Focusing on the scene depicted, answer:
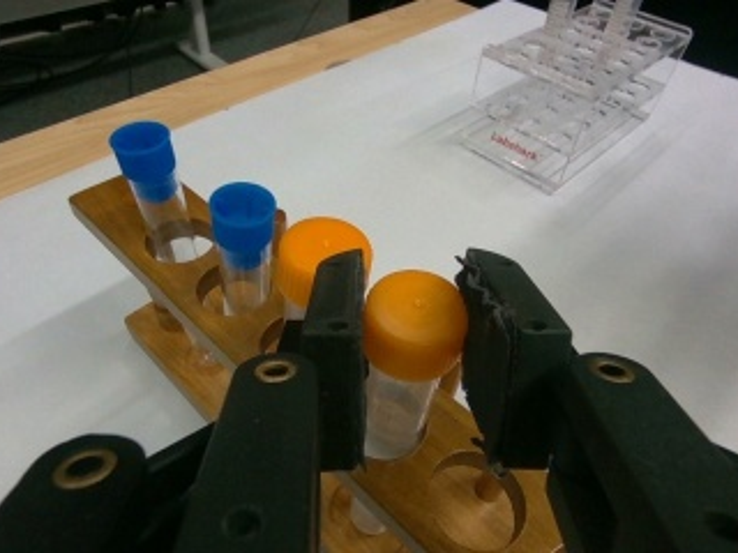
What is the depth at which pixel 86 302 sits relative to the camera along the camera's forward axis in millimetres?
252

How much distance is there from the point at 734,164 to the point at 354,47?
362mm

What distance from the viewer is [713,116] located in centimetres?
42.8

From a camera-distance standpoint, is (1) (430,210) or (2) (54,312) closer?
(2) (54,312)

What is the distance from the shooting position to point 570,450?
6.8 centimetres

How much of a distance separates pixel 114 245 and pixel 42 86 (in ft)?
5.90

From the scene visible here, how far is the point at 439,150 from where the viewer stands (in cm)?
36.7

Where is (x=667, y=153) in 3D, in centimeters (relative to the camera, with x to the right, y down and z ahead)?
(23.0, -9.5, 38.4)

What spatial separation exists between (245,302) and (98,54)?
1.97 m

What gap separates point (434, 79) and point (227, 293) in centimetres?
36.3

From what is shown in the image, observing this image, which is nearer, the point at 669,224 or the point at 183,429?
the point at 183,429

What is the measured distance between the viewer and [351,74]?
0.44 meters

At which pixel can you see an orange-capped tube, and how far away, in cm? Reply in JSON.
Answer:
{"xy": [409, 330], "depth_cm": 8.6}

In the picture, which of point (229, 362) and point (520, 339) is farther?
point (229, 362)

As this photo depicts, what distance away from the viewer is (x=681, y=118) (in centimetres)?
42.3

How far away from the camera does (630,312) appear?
272 mm

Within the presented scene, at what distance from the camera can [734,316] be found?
27.4 centimetres

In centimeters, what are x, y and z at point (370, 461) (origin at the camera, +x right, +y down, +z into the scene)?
(0.0, 4.3, 11.5)
